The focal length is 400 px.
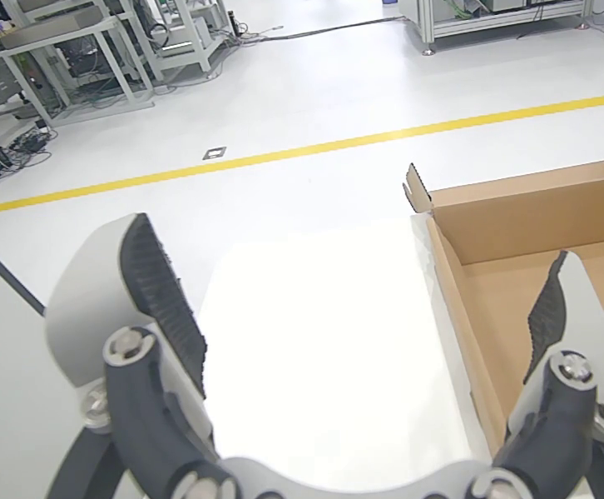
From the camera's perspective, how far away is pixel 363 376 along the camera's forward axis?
33.9cm

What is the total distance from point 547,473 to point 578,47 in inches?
121.00

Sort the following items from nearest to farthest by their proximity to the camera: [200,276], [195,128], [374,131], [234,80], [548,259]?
[548,259] < [200,276] < [374,131] < [195,128] < [234,80]

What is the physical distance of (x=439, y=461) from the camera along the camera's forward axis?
0.275 meters

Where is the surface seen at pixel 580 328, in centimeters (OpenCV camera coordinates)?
(6.5, 1.9, 8.5)

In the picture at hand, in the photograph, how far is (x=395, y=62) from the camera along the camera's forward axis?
8.875ft

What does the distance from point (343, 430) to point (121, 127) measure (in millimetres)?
3209

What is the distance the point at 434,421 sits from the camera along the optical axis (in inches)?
11.66

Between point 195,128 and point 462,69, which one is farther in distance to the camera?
point 195,128

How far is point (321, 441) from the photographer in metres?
0.309

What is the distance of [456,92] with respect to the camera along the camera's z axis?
85.53 inches

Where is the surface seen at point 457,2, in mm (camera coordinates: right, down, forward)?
(1085, -1751, 2604)

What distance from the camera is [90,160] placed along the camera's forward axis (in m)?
2.724

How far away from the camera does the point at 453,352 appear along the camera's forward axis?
330 mm

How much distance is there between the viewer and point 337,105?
95.01 inches

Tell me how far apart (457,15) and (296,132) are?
5.156 feet

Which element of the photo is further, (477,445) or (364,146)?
(364,146)

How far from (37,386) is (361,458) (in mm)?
466

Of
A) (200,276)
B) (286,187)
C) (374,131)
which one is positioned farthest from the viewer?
(374,131)

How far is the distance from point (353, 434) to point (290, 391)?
0.220 feet

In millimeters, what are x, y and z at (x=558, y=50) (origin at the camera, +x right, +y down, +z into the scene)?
(1626, -1271, 2270)

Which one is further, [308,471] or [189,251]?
[189,251]

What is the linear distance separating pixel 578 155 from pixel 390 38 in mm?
2115
